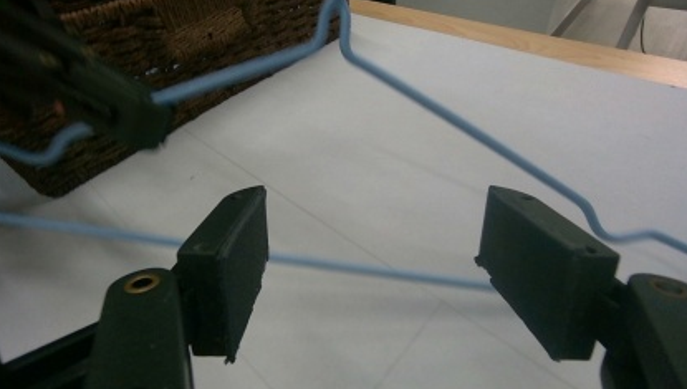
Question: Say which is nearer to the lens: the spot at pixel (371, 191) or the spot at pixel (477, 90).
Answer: The spot at pixel (371, 191)

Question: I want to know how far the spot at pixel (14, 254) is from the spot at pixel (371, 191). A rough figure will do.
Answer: Roughly 0.26 metres

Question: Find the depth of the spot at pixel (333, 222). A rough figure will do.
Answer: Roughly 0.25 metres

